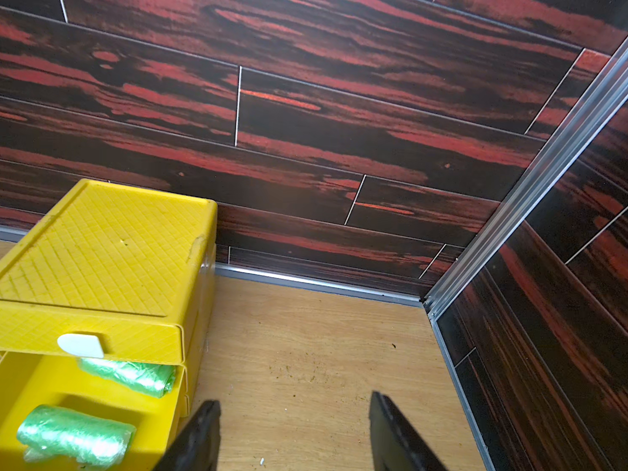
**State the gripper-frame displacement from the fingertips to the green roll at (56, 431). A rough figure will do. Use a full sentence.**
In gripper coordinates, the offset from the fingertips to the green roll at (56, 431) is 24 cm to the left, 19 cm down and 12 cm forward.

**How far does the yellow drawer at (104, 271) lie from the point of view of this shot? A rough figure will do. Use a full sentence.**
Looking through the camera, the yellow drawer at (104, 271) is about 30 cm away.

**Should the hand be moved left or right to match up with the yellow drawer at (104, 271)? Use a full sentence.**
Horizontally, the yellow drawer at (104, 271) is offset from the gripper to the left.

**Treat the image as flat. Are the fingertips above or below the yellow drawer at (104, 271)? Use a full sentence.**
The fingertips appear below the yellow drawer at (104, 271) in the image.

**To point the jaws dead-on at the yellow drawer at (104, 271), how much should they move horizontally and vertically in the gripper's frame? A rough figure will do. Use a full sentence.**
The sideways and vertical offset from the gripper's axis to the yellow drawer at (104, 271) is 20 cm to the left and 6 cm down.

